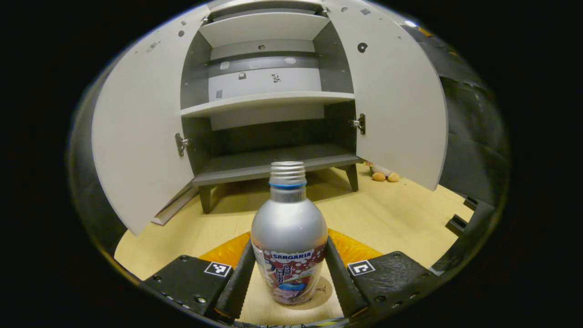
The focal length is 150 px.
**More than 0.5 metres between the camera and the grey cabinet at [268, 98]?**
no

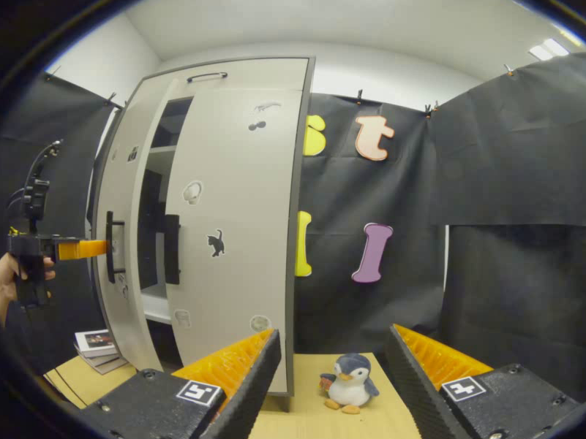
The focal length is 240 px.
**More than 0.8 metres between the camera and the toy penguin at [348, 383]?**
no

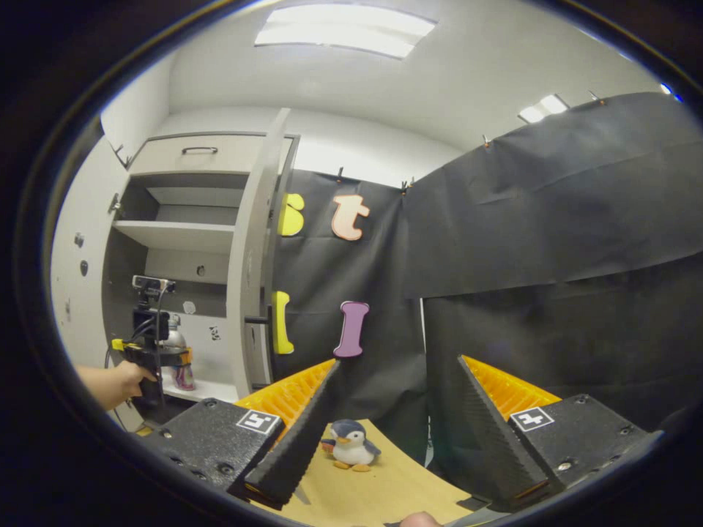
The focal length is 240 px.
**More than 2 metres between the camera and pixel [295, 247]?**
no

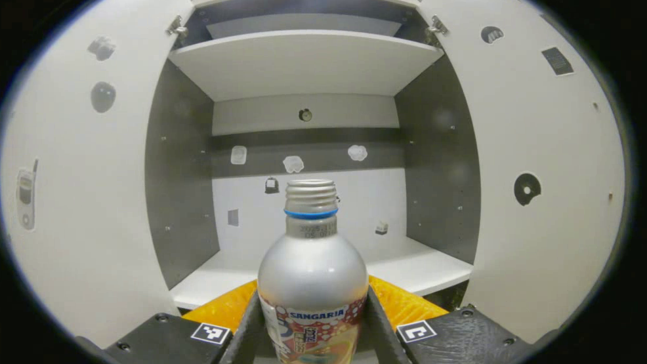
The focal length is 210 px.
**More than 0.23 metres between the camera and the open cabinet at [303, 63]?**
yes

